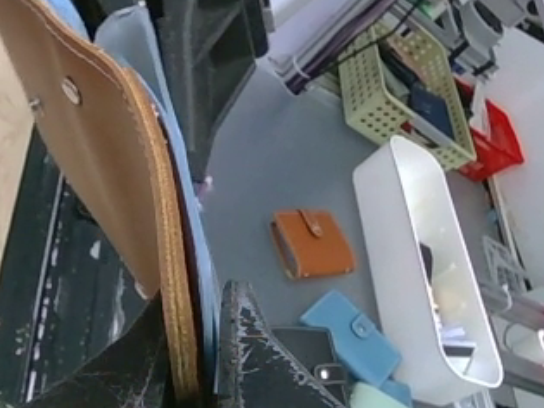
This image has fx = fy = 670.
Check which of the spot at (9, 210) and the spot at (284, 216) is farther from the camera. Answer: The spot at (284, 216)
Check which of the spot at (437, 370) and the spot at (120, 400) is farther from the camera. Answer: The spot at (437, 370)
Check which of the spot at (436, 230) and the spot at (472, 154) is farther from the camera. Answer: The spot at (472, 154)
Work out how far the spot at (56, 83) is from the camera's viewpoint. Answer: ~14.3 cm
From the spot at (120, 400), how far is the spot at (472, 154)? Answer: ~101.3 cm
